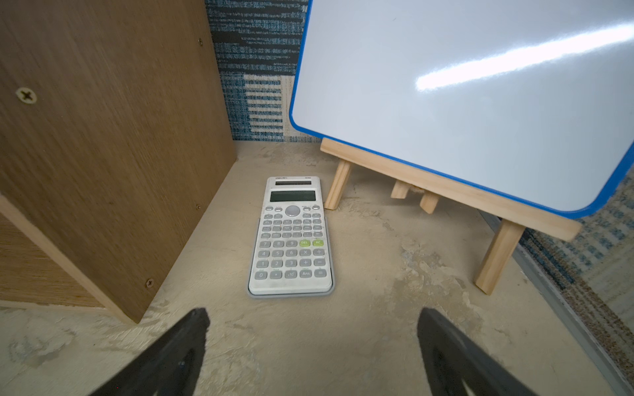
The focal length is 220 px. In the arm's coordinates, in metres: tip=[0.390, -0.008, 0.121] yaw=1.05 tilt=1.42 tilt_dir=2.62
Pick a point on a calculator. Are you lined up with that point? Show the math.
Calculator: pixel (292, 240)
Spot straight below the gripper: below the picture
Error right in the picture: about -0.023 m
Error up in the picture: about 0.125 m
Picture right, in the arm's axes = (cos(yaw), sin(yaw)) = (cos(1.05), sin(1.05)) = (0.498, 0.867)
Picture up, in the arm's axes = (-sin(yaw), cos(yaw)) = (-0.867, 0.498)
Move = error right * picture right + error up * picture up = -0.023 * (0.498, 0.867) + 0.125 * (-0.867, 0.498) = (-0.120, 0.042) m
Target = tip + move = (0.390, -0.008) + (-0.120, 0.042) = (0.270, 0.034) m
Length of the move = sqrt((-0.120)^2 + 0.042^2) = 0.127 m
Lined up (within 0.02 m)? 0.127 >= 0.02, so no
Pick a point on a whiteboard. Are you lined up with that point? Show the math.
Whiteboard: pixel (463, 86)
Spot straight below the gripper: below the picture
Error right in the picture: about 0.127 m
Error up in the picture: about 0.163 m
Picture right, in the arm's axes = (cos(yaw), sin(yaw)) = (cos(1.05), sin(1.05)) = (0.498, 0.867)
Picture up, in the arm's axes = (-sin(yaw), cos(yaw)) = (-0.867, 0.498)
Move = error right * picture right + error up * picture up = 0.127 * (0.498, 0.867) + 0.163 * (-0.867, 0.498) = (-0.078, 0.191) m
Target = tip + move = (0.390, -0.008) + (-0.078, 0.191) = (0.312, 0.183) m
Length of the move = sqrt((-0.078)^2 + 0.191^2) = 0.206 m
Lined up (within 0.02 m)? 0.206 >= 0.02, so no
